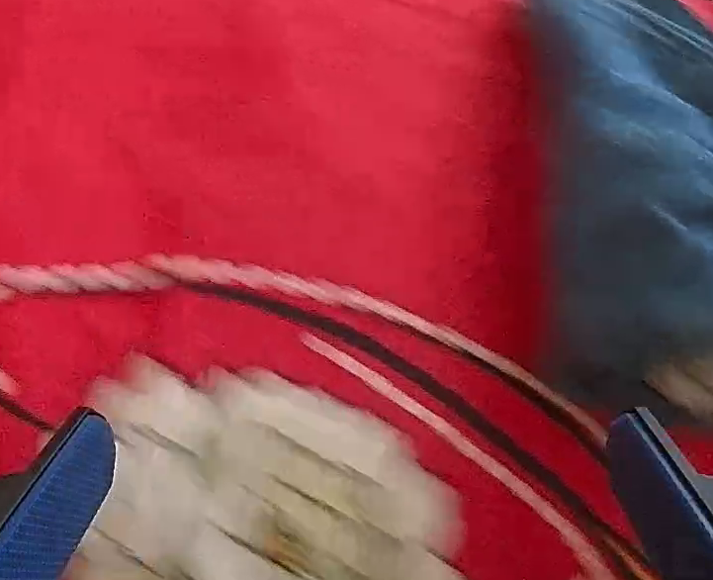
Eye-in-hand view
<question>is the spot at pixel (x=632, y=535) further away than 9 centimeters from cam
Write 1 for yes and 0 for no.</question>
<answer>1</answer>
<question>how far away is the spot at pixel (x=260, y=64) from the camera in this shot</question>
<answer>20.4 centimeters</answer>
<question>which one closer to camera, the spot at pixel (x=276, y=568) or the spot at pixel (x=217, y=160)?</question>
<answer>the spot at pixel (x=276, y=568)</answer>
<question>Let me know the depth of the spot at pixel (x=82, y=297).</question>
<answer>14.1 centimeters</answer>
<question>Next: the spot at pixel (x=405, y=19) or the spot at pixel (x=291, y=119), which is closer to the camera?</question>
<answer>the spot at pixel (x=291, y=119)</answer>
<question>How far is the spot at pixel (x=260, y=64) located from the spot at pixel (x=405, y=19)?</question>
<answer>7.3 centimeters</answer>
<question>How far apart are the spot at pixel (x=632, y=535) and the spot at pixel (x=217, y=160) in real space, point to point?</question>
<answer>16.1 centimeters</answer>
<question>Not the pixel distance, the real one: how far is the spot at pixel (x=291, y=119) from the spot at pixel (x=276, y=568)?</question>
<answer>13.6 centimeters</answer>
